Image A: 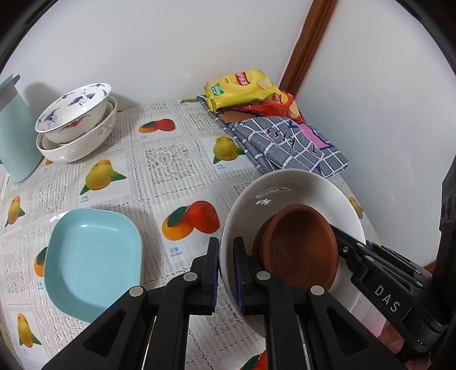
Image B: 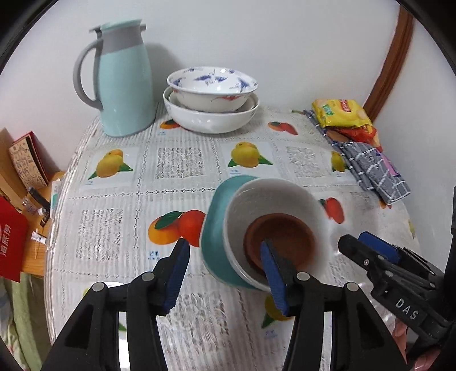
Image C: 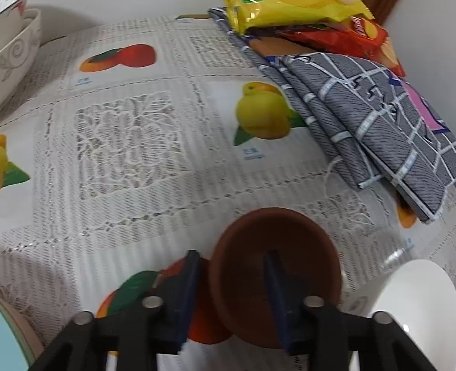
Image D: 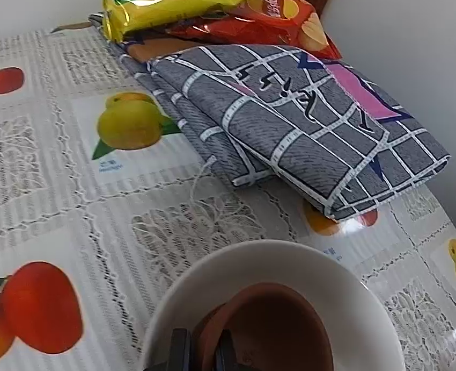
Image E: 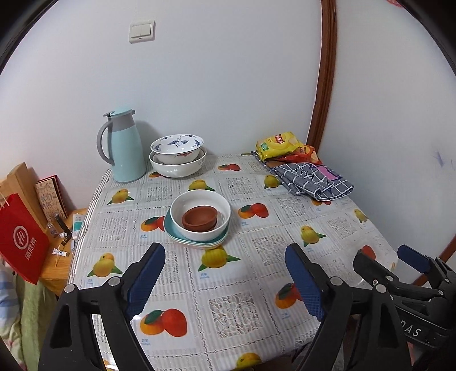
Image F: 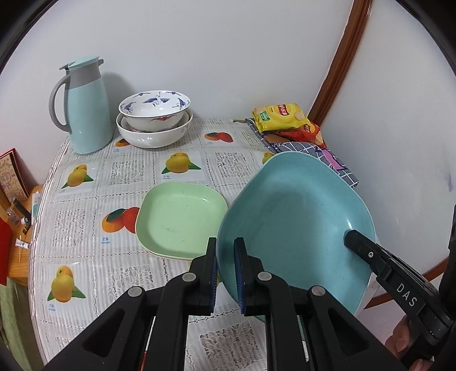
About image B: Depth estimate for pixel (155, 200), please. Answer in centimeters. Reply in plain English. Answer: From the lens, pixel (155, 200) is about 23.7 centimetres away.
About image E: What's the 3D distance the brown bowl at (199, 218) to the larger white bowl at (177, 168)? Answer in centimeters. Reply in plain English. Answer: The brown bowl at (199, 218) and the larger white bowl at (177, 168) sit about 21.9 centimetres from each other.
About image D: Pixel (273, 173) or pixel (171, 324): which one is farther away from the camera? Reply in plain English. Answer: Comparing pixel (171, 324) and pixel (273, 173), the more distant object is pixel (273, 173).
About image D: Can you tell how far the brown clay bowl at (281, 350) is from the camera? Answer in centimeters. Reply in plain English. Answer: Seen from the camera, the brown clay bowl at (281, 350) lies at a depth of 12.4 centimetres.
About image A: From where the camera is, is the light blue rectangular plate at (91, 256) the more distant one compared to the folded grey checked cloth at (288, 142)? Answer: No.
